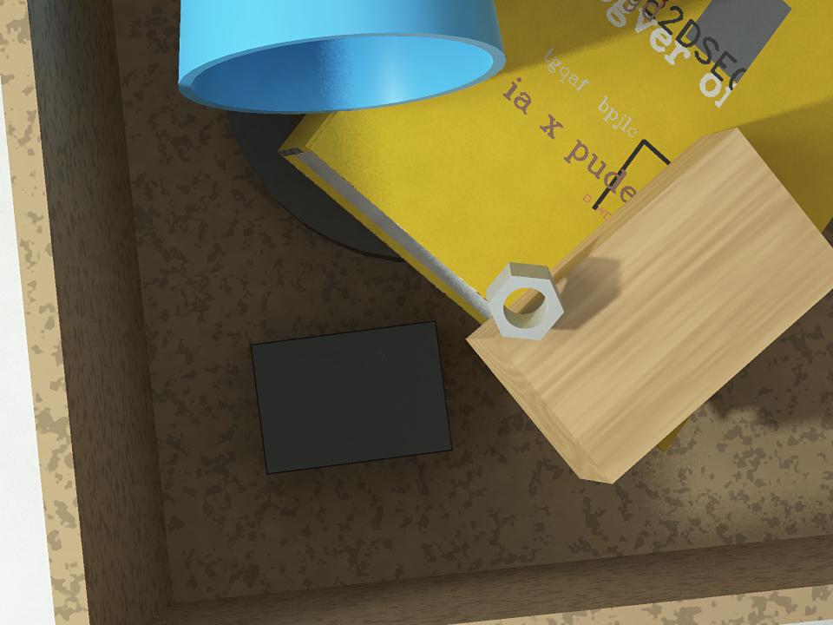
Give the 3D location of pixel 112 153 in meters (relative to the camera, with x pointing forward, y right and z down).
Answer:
(0.701, -0.081, -0.042)

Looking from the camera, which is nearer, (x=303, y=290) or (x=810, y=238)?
(x=810, y=238)

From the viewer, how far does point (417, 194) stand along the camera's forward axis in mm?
653

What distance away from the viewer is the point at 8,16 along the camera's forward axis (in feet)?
1.873

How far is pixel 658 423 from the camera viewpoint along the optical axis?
64.4cm

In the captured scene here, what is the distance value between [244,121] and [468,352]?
3.56 inches

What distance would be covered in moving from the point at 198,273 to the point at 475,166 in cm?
11.2

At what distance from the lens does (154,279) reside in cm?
73.6

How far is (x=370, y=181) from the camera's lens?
25.55 inches

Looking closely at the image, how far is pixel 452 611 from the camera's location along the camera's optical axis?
1.969ft

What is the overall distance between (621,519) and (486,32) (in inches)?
7.45

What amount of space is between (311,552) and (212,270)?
0.274ft

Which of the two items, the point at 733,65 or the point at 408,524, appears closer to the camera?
the point at 733,65

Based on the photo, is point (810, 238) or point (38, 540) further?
point (38, 540)

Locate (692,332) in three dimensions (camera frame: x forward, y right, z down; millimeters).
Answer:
(647, 68, 5)

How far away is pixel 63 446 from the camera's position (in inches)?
22.35

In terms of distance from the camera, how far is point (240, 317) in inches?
28.95

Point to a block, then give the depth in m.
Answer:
(663, 306), 0.645 m
